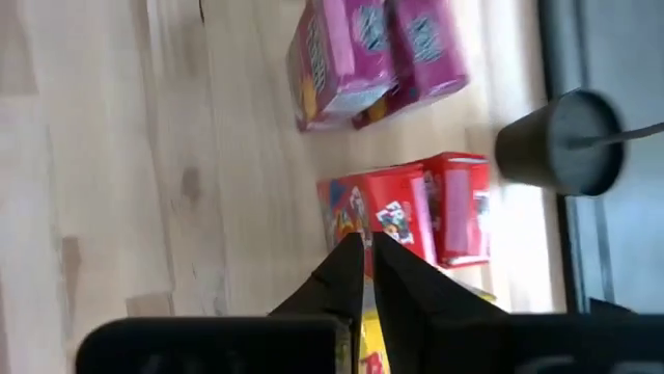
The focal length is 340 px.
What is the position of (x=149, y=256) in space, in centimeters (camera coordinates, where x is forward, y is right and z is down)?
(31.4, -17.7, 6.3)

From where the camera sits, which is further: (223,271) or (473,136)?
(473,136)

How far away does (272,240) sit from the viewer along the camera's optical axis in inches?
12.01

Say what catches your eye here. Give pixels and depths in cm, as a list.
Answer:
- red boxes (409, 212): 20.4 cm
- yellow box (369, 338): 19.8 cm

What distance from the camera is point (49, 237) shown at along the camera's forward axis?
29.0 centimetres

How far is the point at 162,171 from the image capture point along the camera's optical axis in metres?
0.32

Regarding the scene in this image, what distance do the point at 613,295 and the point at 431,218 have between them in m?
0.45

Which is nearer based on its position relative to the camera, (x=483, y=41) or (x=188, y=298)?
(x=188, y=298)

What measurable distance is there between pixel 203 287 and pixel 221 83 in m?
0.19

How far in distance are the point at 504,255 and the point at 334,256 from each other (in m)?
0.42

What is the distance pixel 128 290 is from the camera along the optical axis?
12.14 inches

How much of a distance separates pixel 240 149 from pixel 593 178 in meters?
0.38

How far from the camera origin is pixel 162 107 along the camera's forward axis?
31.9 cm

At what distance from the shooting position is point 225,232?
0.34 metres

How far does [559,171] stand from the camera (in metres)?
0.35

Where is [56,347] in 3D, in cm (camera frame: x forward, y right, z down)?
(29.1, -24.7, 13.9)

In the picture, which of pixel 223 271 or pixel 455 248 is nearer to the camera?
pixel 455 248

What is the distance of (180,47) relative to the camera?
324 mm
